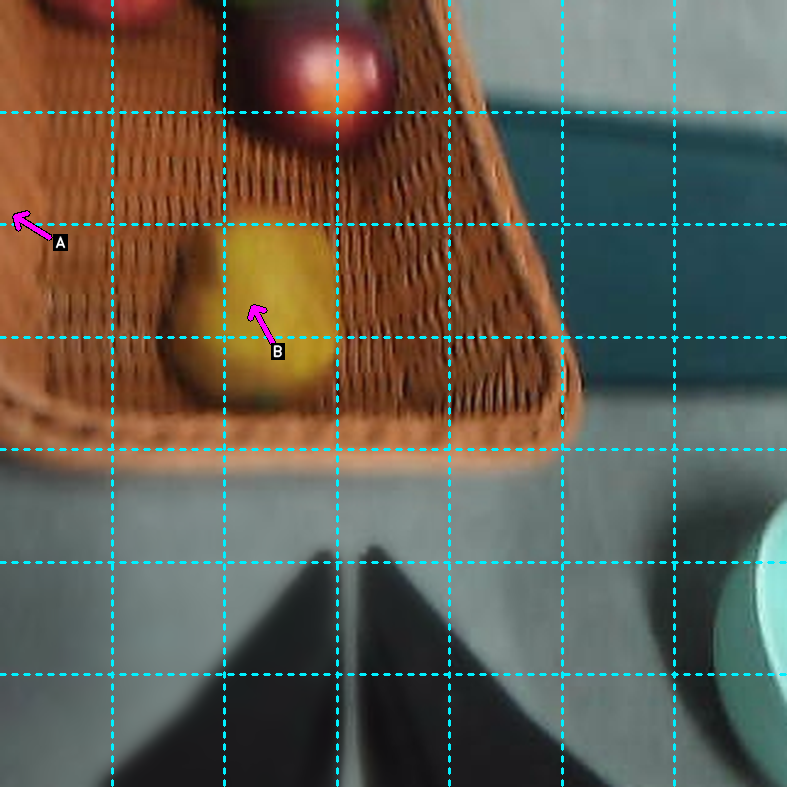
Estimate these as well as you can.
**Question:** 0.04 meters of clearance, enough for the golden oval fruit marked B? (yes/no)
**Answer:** no

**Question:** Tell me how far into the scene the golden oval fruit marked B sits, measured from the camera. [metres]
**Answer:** 0.338 meters

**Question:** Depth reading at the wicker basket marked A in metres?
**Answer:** 0.350 meters

